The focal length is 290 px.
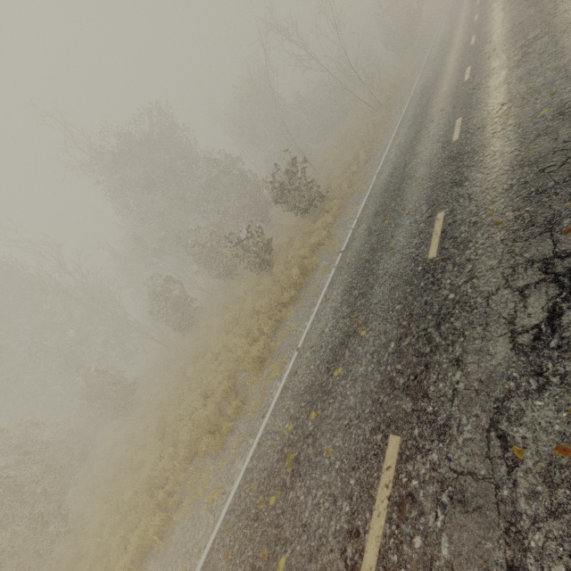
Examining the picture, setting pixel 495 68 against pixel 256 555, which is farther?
pixel 495 68

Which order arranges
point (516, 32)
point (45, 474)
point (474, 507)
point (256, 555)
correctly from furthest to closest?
point (45, 474)
point (516, 32)
point (256, 555)
point (474, 507)

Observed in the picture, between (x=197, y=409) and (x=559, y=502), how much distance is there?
10.4 metres

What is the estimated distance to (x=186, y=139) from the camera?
25.1 meters

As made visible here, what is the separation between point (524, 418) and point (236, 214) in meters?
22.5

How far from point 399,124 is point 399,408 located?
1549cm

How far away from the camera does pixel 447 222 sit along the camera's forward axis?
6.08 metres

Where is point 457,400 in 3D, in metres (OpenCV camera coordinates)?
(2.15, 1.43, 3.57)

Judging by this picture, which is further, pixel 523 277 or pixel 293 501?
pixel 293 501

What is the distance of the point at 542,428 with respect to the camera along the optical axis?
2.80 metres

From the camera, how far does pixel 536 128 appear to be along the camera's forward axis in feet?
19.4

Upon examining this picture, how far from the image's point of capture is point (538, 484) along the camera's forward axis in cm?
257

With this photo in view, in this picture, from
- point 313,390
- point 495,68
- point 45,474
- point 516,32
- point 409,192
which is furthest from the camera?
point 45,474

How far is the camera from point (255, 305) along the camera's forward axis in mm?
13688

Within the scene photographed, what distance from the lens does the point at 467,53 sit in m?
13.2

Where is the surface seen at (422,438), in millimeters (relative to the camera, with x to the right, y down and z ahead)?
(1719, 1921, 3584)

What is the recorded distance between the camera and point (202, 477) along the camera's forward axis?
7.53 metres

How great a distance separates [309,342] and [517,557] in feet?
17.4

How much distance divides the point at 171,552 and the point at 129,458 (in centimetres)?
831

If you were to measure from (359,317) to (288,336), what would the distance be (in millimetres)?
3258

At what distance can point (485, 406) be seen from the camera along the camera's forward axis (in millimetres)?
3287

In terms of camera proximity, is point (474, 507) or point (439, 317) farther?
point (439, 317)

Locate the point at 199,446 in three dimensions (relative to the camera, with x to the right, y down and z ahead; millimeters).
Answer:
(-2460, 4601, 8156)
